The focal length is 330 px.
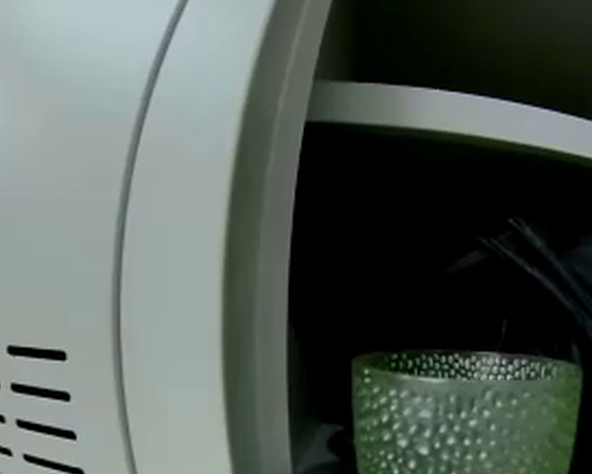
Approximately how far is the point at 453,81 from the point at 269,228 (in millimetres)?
473

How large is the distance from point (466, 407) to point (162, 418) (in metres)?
0.077

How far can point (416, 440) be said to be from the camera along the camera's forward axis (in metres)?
0.076

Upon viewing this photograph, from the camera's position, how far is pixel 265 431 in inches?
3.22

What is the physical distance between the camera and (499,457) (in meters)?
0.063

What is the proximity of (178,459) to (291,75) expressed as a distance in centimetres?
10.4

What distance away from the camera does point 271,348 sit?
89 mm

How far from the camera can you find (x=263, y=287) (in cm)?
8.9

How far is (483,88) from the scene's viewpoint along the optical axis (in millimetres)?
436

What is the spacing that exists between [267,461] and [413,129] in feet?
0.426

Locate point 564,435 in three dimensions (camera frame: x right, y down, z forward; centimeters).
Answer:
(7.4, 5.7, 6.1)

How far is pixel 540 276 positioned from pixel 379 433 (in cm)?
8.8

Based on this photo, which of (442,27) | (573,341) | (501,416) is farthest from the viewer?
(442,27)

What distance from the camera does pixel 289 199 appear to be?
0.328ft

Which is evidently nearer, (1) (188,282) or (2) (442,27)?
(1) (188,282)

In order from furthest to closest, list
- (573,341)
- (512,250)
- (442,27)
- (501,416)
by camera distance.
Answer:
(442,27), (512,250), (573,341), (501,416)

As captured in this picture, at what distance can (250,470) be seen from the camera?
7.5 cm

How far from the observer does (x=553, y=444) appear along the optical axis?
6.1 centimetres

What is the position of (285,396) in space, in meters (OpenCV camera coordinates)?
(-0.006, 0.044, 0.091)

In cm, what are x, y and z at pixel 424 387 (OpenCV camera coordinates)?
(3.2, 4.0, 7.7)

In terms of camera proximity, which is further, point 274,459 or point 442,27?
point 442,27

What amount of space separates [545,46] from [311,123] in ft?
1.207

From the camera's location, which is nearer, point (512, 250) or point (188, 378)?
point (188, 378)
